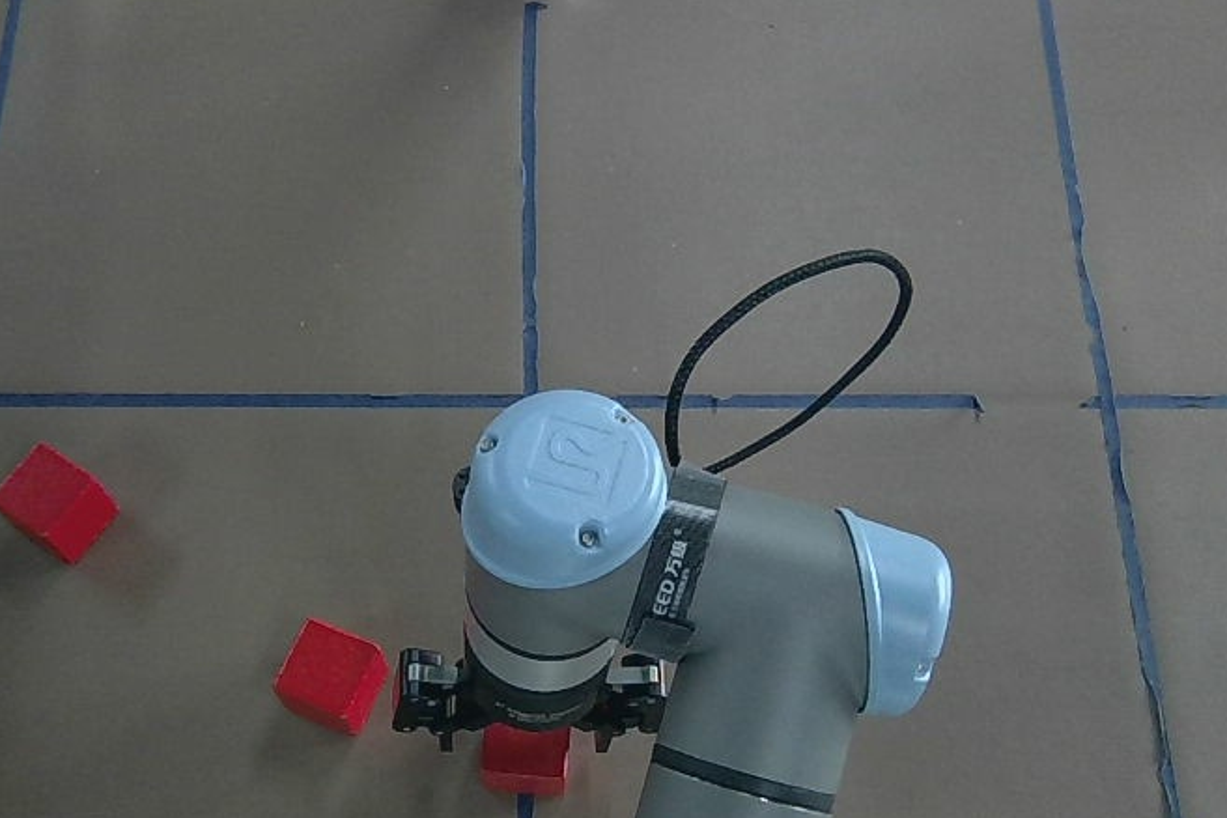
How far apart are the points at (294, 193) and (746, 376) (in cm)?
35.7
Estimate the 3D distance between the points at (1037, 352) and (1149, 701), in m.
0.256
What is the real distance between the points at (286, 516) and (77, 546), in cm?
13.5
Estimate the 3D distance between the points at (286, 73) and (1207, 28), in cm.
71.5
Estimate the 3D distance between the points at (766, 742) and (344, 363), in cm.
51.0
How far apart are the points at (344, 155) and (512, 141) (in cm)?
12.5
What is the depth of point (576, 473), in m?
0.488
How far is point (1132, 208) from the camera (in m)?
0.958
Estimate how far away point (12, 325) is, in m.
0.914
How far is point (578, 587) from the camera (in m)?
0.507
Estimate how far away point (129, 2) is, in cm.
101.5
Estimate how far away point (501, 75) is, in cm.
99.0
